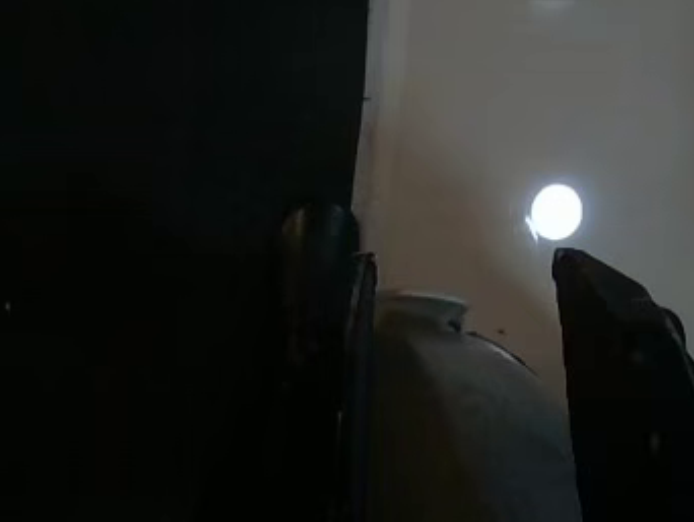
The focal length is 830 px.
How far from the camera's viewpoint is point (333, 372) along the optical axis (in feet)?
0.263

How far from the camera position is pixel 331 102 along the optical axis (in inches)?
26.49

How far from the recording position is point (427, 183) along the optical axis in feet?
2.311

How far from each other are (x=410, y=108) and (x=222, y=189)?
0.172 m

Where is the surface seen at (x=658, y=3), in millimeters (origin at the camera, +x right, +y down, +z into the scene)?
(282, -233, 704)

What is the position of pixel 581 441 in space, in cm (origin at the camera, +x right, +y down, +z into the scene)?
(2.7, 2.1, 9.4)

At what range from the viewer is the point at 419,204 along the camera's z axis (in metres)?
0.706

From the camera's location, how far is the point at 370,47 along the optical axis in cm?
67.7

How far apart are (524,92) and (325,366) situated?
65.8 cm

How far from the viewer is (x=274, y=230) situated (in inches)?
26.58

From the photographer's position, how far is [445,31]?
0.685 meters

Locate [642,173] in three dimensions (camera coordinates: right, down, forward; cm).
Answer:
(26.9, -7.9, 72.2)

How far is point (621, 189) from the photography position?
0.721 meters

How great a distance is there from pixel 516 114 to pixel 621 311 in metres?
0.640

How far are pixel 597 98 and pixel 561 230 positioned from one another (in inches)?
4.80

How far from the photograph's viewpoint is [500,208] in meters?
0.713
